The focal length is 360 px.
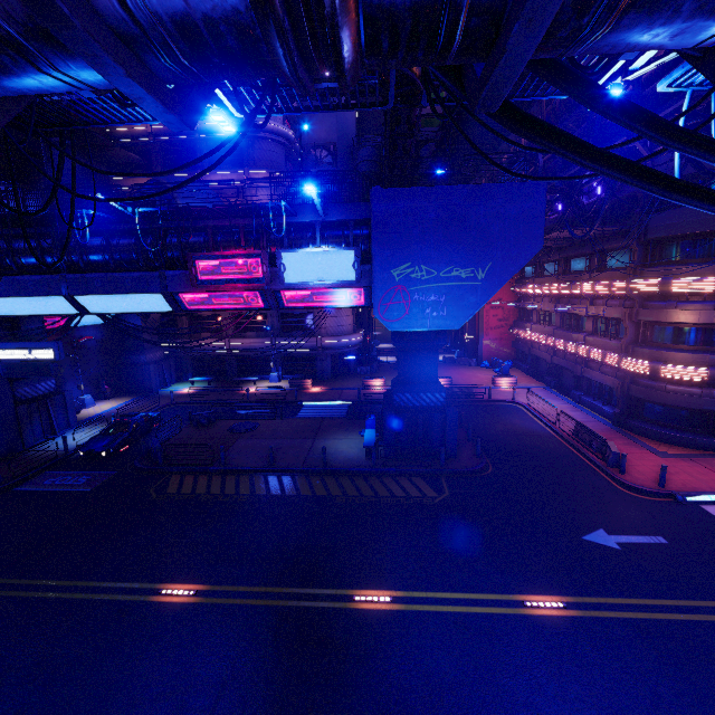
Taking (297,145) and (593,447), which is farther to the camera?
(297,145)

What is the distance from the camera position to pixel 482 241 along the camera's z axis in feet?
50.6

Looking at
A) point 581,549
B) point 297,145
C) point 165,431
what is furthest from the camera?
point 297,145

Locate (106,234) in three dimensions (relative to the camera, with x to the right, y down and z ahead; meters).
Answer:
(-11.70, -5.76, 16.67)

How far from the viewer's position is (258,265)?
16.1 m

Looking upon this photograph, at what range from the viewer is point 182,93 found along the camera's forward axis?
2320 millimetres

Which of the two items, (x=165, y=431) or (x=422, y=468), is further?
(x=165, y=431)

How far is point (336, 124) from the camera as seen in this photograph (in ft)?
145

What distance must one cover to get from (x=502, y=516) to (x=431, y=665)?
722cm

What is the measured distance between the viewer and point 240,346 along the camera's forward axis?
37.7 meters

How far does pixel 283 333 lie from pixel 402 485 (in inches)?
972

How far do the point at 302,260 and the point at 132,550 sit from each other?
522 inches

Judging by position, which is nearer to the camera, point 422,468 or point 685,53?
point 685,53

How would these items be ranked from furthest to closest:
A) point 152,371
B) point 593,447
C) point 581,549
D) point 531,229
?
point 152,371
point 593,447
point 531,229
point 581,549

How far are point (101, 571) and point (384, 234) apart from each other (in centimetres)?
1666

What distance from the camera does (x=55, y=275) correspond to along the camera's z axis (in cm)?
1727

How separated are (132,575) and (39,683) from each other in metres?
3.41

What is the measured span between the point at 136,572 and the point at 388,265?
1502 centimetres

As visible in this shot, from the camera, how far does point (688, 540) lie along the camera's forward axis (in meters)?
13.2

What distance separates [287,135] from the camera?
38719 millimetres

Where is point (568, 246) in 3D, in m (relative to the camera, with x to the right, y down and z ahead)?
(17.17, -9.07, 29.16)

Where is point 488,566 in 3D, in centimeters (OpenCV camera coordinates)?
(447, 713, 1216)

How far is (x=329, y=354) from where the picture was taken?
38406mm
